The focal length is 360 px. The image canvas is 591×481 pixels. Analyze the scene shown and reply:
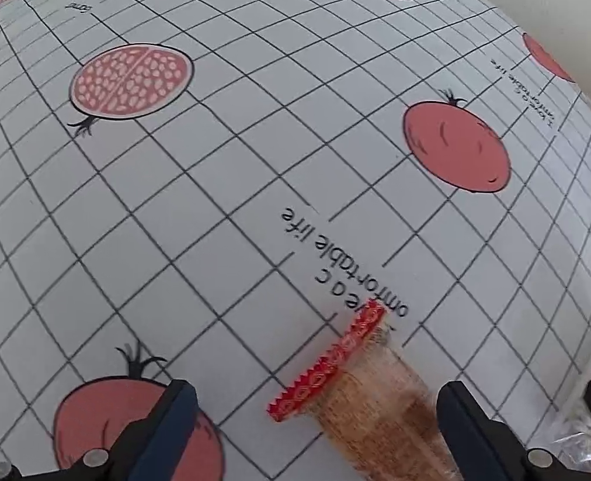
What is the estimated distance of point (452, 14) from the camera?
263 millimetres

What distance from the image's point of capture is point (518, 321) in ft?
0.551

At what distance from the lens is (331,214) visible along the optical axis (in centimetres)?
16.2

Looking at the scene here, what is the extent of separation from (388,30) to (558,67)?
229 mm

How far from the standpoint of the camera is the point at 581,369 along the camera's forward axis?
0.169 metres

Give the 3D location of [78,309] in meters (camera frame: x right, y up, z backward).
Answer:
(-0.089, -0.025, -0.125)

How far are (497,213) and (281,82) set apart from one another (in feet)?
0.473

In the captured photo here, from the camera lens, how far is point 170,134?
15.9 cm

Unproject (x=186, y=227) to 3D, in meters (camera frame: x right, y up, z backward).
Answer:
(-0.046, 0.006, -0.146)

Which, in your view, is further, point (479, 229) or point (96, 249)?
point (479, 229)

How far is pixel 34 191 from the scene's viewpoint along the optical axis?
0.446 ft

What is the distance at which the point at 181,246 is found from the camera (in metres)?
0.143

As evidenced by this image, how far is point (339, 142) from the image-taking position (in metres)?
0.177

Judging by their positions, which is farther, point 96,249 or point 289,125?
point 289,125

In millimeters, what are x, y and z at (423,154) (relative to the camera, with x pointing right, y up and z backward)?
(70, 49, -188)

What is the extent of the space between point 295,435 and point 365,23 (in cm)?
25.8

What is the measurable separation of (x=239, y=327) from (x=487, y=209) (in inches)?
6.00

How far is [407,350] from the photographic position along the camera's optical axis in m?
0.149

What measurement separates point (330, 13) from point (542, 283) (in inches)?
8.98

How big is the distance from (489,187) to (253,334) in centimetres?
16.1
